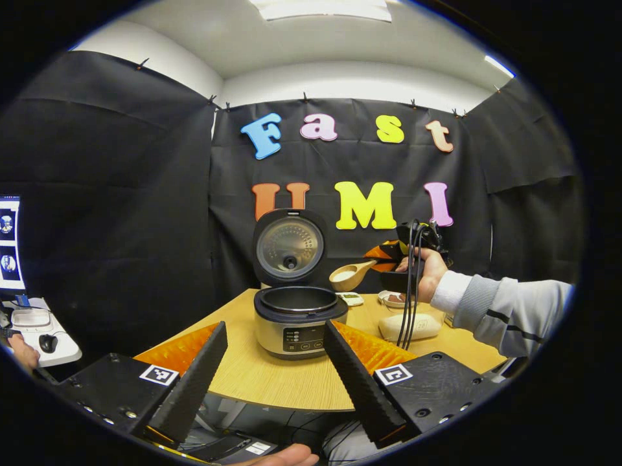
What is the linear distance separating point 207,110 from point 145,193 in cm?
79.7

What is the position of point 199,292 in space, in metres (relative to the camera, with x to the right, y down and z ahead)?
(-0.608, 0.377, 0.975)

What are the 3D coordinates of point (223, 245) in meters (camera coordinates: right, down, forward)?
(-0.497, 0.082, 1.095)

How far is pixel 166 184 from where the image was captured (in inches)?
31.83

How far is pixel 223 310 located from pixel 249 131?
117.1 centimetres

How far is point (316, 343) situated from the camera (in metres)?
0.38

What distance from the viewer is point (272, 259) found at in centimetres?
56.7

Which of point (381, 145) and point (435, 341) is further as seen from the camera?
point (381, 145)

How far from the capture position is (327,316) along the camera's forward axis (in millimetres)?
391

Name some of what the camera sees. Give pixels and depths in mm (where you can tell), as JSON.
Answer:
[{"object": "wooden spoon", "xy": [348, 277]}, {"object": "tub", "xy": [409, 327]}, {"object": "wooden table", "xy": [270, 382], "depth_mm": 293}, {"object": "rice cooker", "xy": [299, 320], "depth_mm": 372}]

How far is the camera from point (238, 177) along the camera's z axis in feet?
3.66

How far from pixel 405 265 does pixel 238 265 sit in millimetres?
966

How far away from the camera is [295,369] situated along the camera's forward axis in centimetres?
35.0

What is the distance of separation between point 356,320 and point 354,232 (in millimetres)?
577

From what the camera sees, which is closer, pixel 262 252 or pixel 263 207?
pixel 262 252

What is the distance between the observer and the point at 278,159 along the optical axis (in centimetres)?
113.4

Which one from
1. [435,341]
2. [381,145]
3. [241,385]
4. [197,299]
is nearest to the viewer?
[241,385]

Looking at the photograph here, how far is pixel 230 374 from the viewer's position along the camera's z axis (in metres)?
0.30
